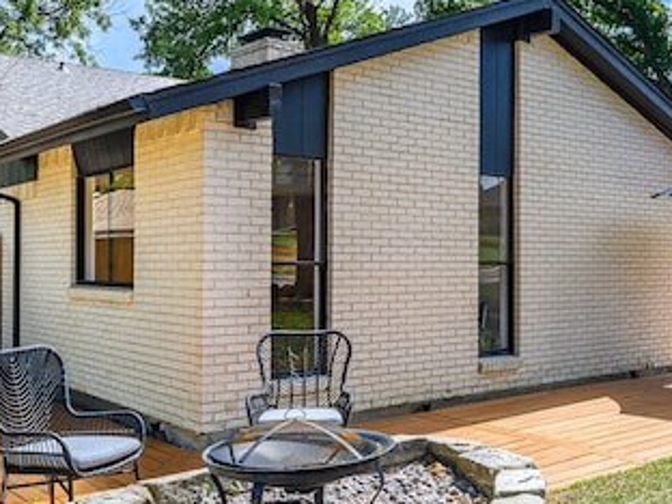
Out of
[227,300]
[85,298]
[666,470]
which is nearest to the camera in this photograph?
[666,470]

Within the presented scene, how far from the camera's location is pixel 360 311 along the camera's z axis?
23.2ft

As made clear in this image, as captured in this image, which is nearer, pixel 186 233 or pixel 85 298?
pixel 186 233

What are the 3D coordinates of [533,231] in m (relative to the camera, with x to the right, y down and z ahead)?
(2.06, -0.21, 8.33)

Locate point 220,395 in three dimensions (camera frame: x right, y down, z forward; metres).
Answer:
(-0.88, 1.10, 6.26)

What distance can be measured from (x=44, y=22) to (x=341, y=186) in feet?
66.3

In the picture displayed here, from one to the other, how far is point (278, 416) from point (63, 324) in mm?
3983

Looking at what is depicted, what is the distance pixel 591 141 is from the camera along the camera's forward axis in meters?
8.93

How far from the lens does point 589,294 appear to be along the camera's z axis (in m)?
8.87

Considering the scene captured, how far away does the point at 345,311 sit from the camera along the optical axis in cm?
699

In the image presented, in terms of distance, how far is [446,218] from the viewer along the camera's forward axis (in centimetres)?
769

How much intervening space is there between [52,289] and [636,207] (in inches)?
262

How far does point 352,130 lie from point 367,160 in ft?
0.98

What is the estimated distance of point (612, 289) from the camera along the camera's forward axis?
29.8 feet

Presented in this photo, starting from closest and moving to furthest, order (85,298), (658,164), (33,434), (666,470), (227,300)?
(33,434) < (666,470) < (227,300) < (85,298) < (658,164)

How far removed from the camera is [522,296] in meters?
8.23

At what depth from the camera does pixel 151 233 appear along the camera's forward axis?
6.85 metres

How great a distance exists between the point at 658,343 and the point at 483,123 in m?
3.74

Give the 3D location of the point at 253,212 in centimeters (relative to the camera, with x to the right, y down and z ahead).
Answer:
(-65, -32, 644)

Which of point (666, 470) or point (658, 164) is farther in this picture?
point (658, 164)

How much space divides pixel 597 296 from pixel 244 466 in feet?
20.1

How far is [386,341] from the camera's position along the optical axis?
23.8 feet

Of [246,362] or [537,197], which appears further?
[537,197]
